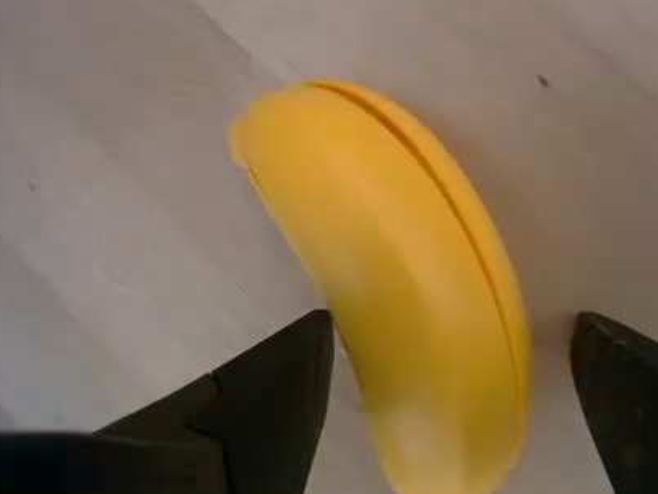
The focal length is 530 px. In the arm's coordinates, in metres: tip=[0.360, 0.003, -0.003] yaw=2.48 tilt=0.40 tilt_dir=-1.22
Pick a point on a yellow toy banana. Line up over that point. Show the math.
Yellow toy banana: at (405, 270)
Where the gripper would land: (457, 334)
Offset right in the image ~ -0.002 m
Offset up in the image ~ 0.019 m
Image right, in the arm's axes = (cos(yaw), sin(yaw)) = (cos(2.48), sin(2.48)) = (-0.789, 0.614)
Image up, in the arm's axes = (-sin(yaw), cos(yaw)) = (-0.614, -0.789)
Move = offset right * image right + offset up * image up = -0.002 * (-0.789, 0.614) + 0.019 * (-0.614, -0.789) = (-0.010, -0.016) m
New position = tip + move = (0.360, 0.003) + (-0.010, -0.016) = (0.350, -0.013) m
Length of the move = sqrt((-0.010)**2 + (-0.016)**2) = 0.019 m
Lined up before moving (within 0.02 m)? 0.019 < 0.02, so yes
